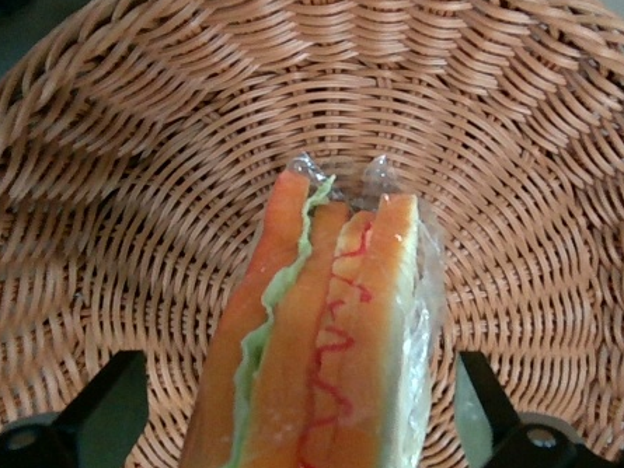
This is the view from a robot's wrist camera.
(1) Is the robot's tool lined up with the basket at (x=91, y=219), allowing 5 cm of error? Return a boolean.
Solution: false
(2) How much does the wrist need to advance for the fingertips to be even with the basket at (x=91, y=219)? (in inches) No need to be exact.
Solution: I'd say 2 in.
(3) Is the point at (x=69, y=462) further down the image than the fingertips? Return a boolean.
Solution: True.
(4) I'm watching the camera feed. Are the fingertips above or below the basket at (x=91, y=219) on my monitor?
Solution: In the picture, the fingertips are below the basket at (x=91, y=219).
